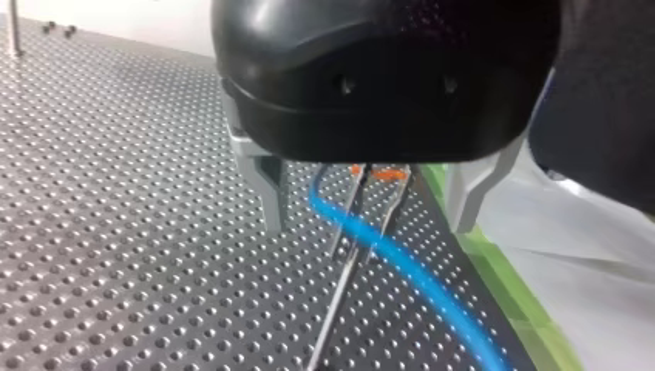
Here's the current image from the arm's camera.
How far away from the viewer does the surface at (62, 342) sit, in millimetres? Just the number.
295
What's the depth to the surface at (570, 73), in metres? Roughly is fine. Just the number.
0.83
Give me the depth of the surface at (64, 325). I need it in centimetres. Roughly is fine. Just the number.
30
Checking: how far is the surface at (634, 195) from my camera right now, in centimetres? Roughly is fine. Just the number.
79
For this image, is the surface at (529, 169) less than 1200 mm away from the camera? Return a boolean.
True
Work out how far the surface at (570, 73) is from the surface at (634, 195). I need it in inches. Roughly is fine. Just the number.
9
